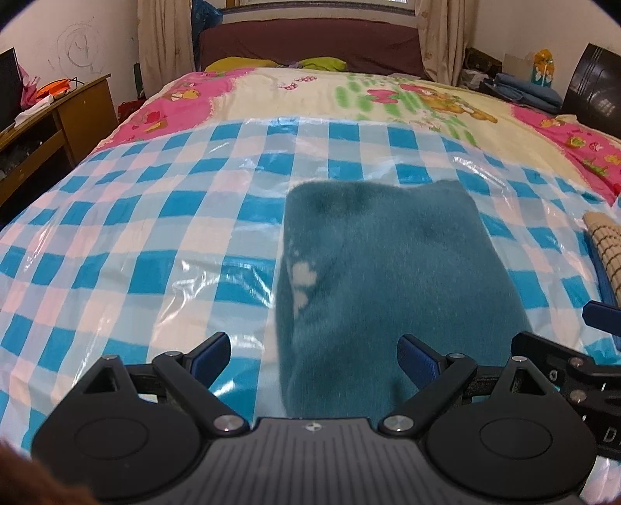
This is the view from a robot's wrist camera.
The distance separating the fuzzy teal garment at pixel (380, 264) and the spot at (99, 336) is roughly 27.7 centimetres.
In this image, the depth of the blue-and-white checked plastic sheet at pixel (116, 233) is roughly 31.9 centimetres.
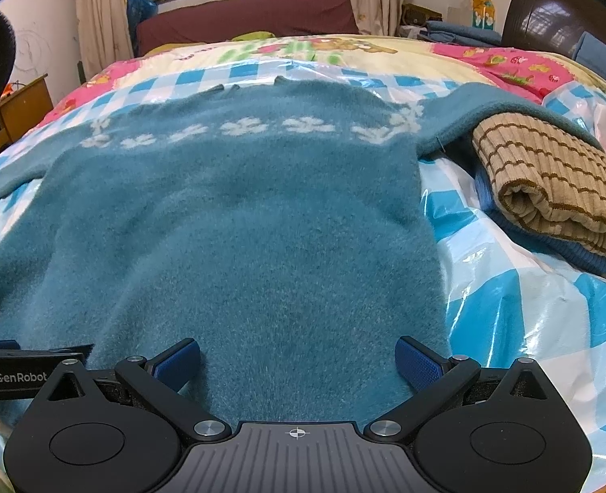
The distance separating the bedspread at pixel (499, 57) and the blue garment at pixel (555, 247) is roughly 81.6 centimetres.
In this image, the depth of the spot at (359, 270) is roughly 17.7 centimetres.
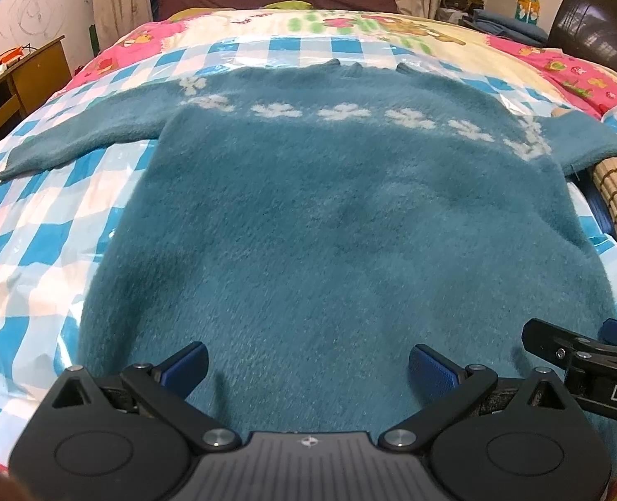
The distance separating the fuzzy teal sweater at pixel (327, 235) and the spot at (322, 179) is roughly 5.3 centimetres.
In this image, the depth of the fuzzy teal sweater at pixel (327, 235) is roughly 20.9 centimetres.
